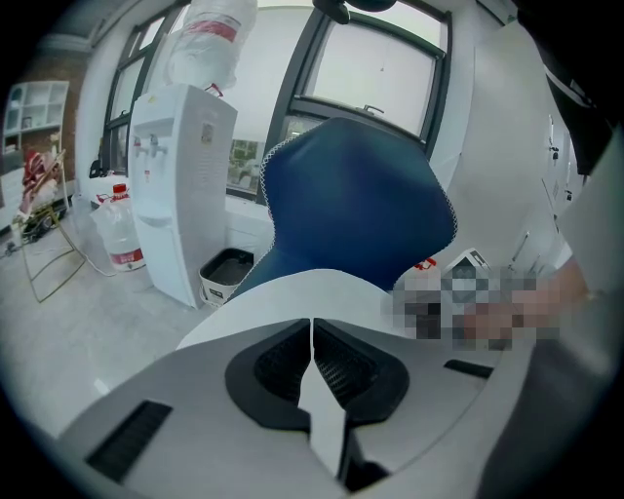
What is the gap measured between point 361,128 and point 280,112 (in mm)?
677

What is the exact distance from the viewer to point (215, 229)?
0.599 m

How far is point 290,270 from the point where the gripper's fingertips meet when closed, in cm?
26.8

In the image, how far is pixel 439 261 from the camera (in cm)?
55.6

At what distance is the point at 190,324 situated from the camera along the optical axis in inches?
20.28

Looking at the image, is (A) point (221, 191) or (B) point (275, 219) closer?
(B) point (275, 219)

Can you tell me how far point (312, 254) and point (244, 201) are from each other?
0.775 m

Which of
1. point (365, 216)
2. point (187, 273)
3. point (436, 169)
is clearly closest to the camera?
point (365, 216)

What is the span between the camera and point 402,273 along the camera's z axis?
0.366 metres

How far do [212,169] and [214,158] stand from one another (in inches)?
1.57

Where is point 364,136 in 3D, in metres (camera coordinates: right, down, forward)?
(0.128, -0.267, 0.301)

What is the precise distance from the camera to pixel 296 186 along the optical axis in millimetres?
321

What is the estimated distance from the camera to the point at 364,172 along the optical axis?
12.13 inches

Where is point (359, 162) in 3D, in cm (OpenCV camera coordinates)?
(11.0, -19.4, 30.4)

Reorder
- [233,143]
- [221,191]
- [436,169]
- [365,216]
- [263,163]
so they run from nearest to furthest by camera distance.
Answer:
[263,163], [365,216], [221,191], [436,169], [233,143]

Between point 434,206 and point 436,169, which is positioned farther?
point 436,169

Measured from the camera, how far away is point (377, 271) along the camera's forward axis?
0.380 meters

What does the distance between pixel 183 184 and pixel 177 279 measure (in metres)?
0.391

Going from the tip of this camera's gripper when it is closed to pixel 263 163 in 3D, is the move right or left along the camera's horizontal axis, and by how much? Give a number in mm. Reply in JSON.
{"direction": "left", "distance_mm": 108}

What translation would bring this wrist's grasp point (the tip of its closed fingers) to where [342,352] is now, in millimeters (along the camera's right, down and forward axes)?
(10, 9, -35)

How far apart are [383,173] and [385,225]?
12.2 centimetres

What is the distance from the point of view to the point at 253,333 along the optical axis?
7.9 centimetres

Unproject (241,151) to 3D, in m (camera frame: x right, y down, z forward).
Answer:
(-0.492, -0.667, 0.878)

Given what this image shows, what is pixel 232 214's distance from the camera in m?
0.704

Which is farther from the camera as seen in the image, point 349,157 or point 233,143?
point 233,143

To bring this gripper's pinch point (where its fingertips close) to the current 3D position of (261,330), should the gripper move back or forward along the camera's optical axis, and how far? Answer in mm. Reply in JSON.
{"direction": "back", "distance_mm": 26}

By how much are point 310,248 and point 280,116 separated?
2.740 ft
